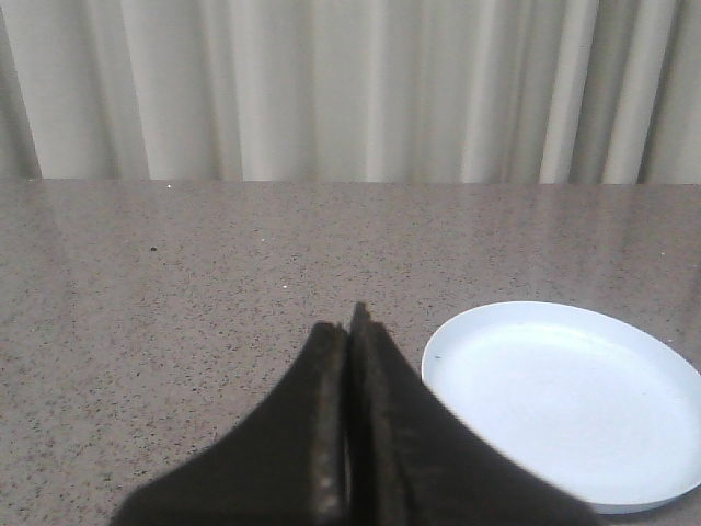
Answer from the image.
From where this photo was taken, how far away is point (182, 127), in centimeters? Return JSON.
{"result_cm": 75.2}
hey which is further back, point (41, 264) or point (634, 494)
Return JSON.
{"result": "point (41, 264)"}
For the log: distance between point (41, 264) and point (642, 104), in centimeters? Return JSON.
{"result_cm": 72.9}
